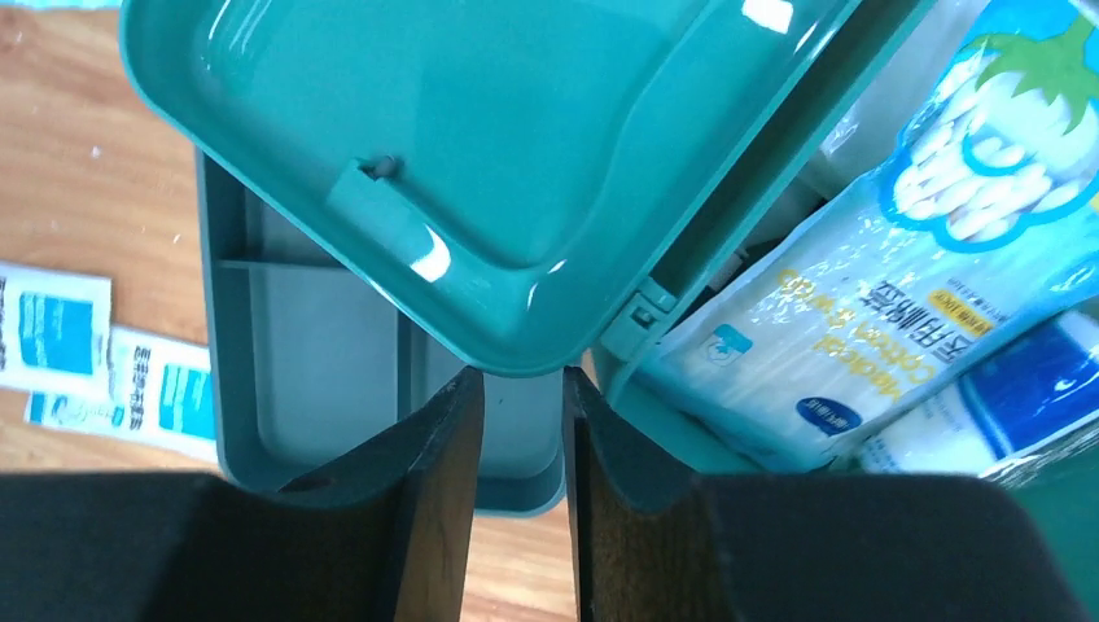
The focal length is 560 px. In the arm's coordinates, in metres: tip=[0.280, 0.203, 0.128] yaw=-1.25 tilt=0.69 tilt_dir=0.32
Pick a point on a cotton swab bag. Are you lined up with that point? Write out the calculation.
Cotton swab bag: pixel (944, 255)
Spot straight below the gripper: (522, 381)
Gap right in the image ≈ 0.128 m
Gap up in the image ≈ 0.032 m
Image right, in the arm's axes = (cos(yaw), sin(yaw)) = (cos(-1.25), sin(-1.25)) = (0.315, -0.949)
Image up, in the arm's axes = (-sin(yaw), cos(yaw)) = (0.949, 0.315)
Move = gap right × image right + gap up × image up = 0.128 × (0.315, -0.949) + 0.032 × (0.949, 0.315) = (0.071, -0.111) m
New position = tip + move = (0.280, 0.203) + (0.071, -0.111) = (0.351, 0.092) m
Length of the move = √(0.071² + (-0.111)²) = 0.132 m
Lined up (within 0.02 m)? 0.132 ≥ 0.02, so no
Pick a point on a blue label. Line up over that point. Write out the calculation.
Blue label: pixel (55, 320)
Spot straight below the gripper: (522, 381)
Gap right in the image ≈ -0.219 m
Gap up in the image ≈ -0.005 m (measured in the arm's xy plane; from this camera angle, the point appears above the landing spot)
Image right, in the arm's axes = (cos(yaw), sin(yaw)) = (cos(-1.25), sin(-1.25)) = (0.315, -0.949)
Image up, in the arm's axes = (-sin(yaw), cos(yaw)) = (0.949, 0.315)
Move = gap right × image right + gap up × image up = -0.219 × (0.315, -0.949) + (-0.005) × (0.949, 0.315) = (-0.074, 0.206) m
New position = tip + move = (0.280, 0.203) + (-0.074, 0.206) = (0.206, 0.409) m
Length of the move = √((-0.074)² + 0.206²) = 0.219 m
Lined up before moving (within 0.02 m)? 0.219 ≥ 0.02, so no
